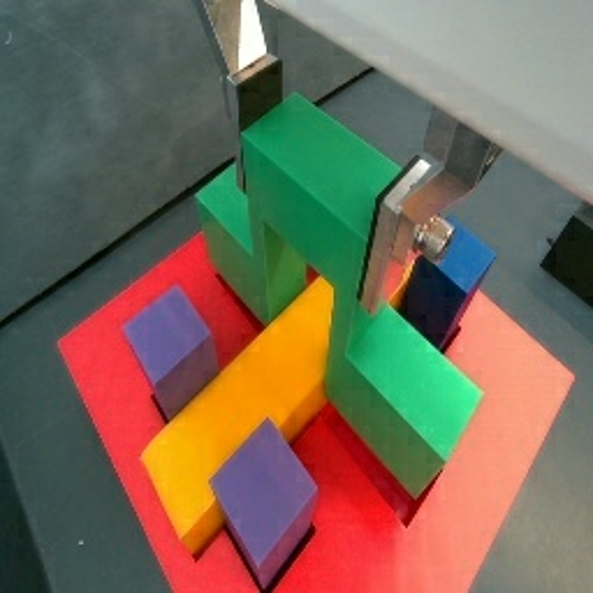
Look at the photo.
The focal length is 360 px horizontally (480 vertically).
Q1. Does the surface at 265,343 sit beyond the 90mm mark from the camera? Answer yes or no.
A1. yes

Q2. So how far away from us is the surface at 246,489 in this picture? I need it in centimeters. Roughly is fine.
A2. 14cm

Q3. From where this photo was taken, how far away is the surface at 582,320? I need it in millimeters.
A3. 307mm

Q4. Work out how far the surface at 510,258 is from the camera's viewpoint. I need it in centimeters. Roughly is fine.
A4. 34cm

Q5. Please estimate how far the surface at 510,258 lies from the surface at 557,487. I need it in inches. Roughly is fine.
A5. 6in

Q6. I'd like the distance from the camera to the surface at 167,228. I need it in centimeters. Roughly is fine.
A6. 35cm

